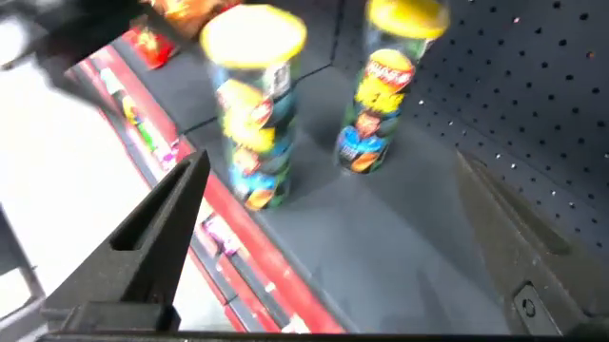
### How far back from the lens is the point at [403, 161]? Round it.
I'd estimate 0.43 meters.

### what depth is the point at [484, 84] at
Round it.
Its depth is about 0.37 meters.

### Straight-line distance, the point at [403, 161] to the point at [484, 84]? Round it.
They're about 0.13 meters apart.

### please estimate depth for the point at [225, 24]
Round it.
It's about 0.21 meters away.

